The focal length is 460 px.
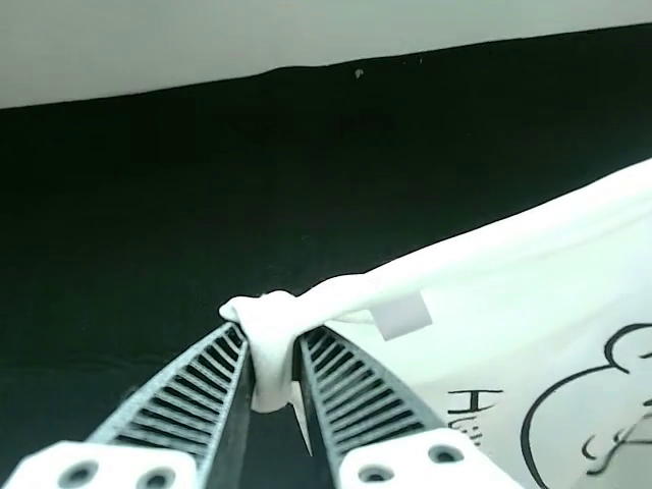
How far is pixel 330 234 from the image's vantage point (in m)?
0.393

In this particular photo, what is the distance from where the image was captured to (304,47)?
512 millimetres

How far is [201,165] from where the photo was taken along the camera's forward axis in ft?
1.498

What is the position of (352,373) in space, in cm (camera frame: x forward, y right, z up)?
(9.9, 0.8, -2.9)

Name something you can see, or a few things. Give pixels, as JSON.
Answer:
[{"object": "small sewn tag", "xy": [399, 317]}]

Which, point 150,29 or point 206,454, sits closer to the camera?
point 206,454

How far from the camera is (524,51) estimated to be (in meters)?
0.460

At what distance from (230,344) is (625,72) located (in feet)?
1.562

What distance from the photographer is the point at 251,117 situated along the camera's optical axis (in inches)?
18.80

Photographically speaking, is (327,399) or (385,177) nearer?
(327,399)

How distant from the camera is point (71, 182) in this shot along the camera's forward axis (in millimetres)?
475

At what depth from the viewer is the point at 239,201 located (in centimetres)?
42.7

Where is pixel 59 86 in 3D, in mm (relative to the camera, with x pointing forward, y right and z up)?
(553, -304, 180)

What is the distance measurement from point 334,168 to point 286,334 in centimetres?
32.6

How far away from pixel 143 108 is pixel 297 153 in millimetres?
196

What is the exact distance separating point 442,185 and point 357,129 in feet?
0.335

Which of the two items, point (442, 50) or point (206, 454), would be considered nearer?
point (206, 454)

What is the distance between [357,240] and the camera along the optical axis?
15.18 inches
